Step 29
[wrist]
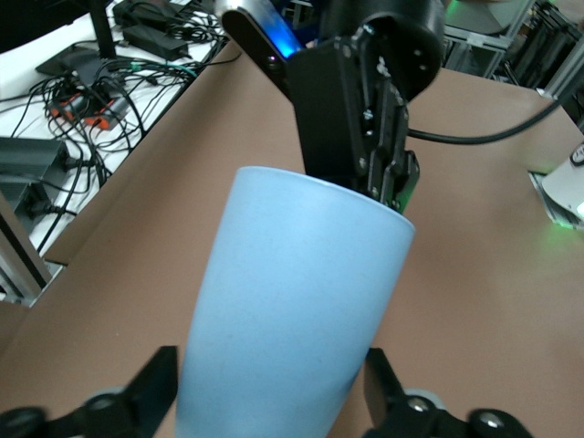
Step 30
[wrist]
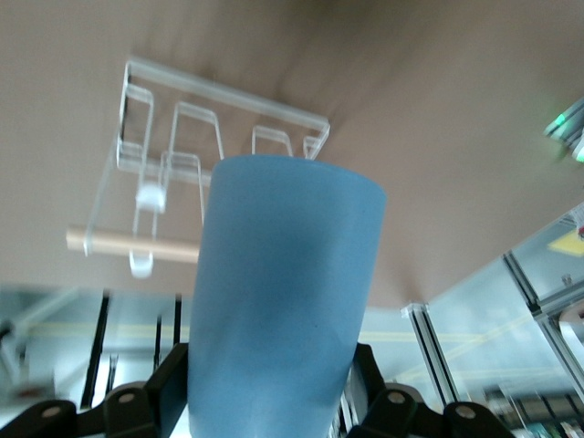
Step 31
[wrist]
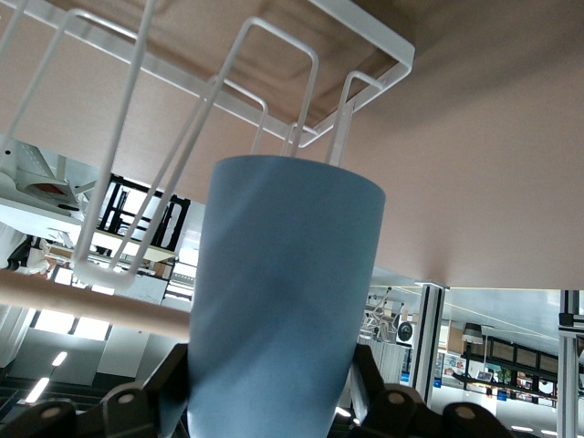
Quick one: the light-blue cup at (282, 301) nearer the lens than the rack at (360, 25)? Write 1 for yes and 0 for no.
1
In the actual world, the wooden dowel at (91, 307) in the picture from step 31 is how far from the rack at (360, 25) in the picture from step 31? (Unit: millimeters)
182
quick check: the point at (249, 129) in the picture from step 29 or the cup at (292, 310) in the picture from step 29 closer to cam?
cup at (292, 310) in the picture from step 29
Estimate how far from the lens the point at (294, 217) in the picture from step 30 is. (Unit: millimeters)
115
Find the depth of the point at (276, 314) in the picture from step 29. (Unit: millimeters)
125
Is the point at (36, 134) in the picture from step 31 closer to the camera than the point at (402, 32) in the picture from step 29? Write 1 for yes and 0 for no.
0
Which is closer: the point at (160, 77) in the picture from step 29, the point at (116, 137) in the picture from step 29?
point at (116, 137) in the picture from step 29
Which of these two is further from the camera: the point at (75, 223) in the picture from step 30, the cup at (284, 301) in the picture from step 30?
point at (75, 223) in the picture from step 30
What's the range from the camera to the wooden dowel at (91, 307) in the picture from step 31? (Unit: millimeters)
154
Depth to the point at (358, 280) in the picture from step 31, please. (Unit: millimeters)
128
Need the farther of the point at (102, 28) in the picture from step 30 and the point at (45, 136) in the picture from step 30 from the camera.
point at (45, 136) in the picture from step 30
